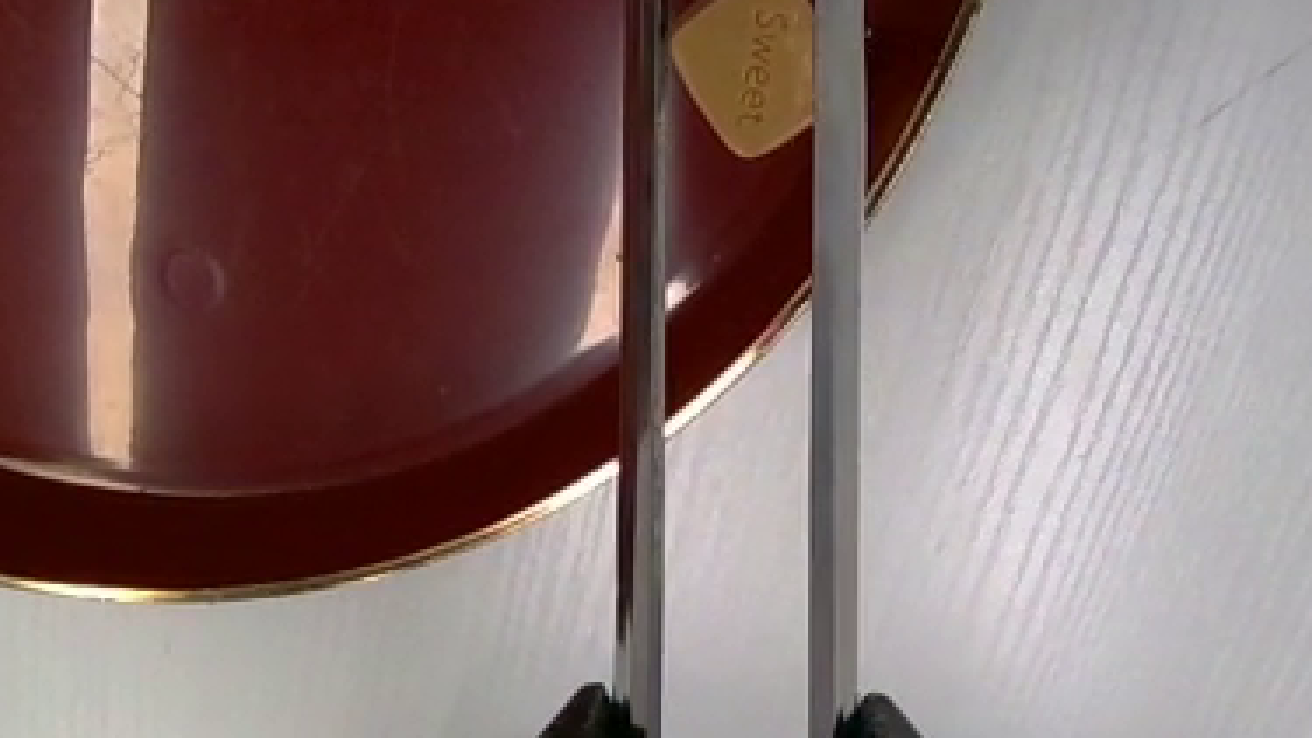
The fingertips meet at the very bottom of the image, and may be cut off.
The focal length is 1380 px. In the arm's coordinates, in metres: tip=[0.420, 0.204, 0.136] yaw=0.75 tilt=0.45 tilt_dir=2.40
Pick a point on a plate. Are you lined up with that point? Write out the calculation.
Plate: pixel (131, 211)
Spot straight below the gripper: (769, 378)
Gap right in the image ~ -0.114 m
Gap up in the image ~ 0.031 m
Image right, in the arm's axes = (cos(yaw), sin(yaw)) = (cos(0.75), sin(0.75)) = (0.732, 0.682)
Image up, in the arm's axes = (-sin(yaw), cos(yaw)) = (-0.682, 0.732)
Move = gap right * image right + gap up * image up = -0.114 * (0.732, 0.682) + 0.031 * (-0.682, 0.732) = (-0.105, -0.055) m
Target = tip + move = (0.420, 0.204) + (-0.105, -0.055) = (0.315, 0.149) m
Length of the move = sqrt((-0.105)**2 + (-0.055)**2) = 0.119 m
Lined up (within 0.02 m)? 0.119 >= 0.02, so no
